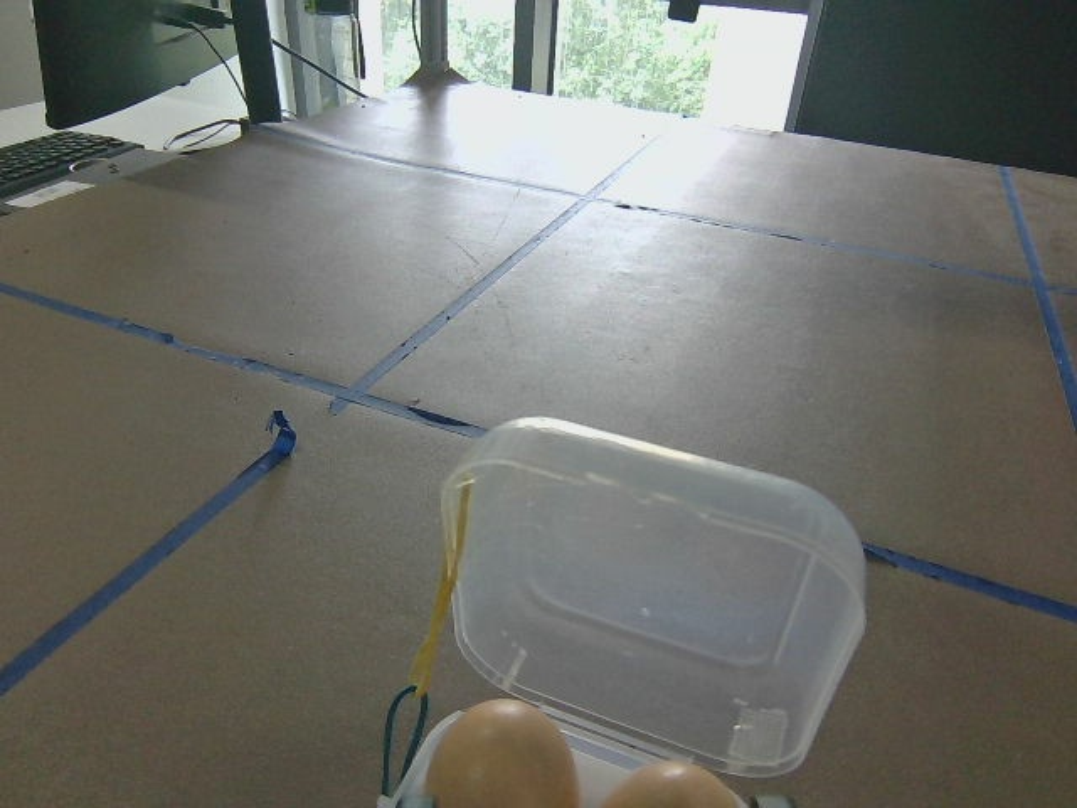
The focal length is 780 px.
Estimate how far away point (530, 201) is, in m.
0.755
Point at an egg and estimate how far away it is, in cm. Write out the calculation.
Pixel: (502, 756)
Edges: (433, 753), (571, 753)
Size in the image = 571 - 433 = 138 px
True size: about 3.6 cm
Depth = focal length * true size / size in the image = 780 * 3.6 / 138 = 20.3 cm
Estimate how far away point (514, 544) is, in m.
0.229
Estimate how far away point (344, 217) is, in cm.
69.1
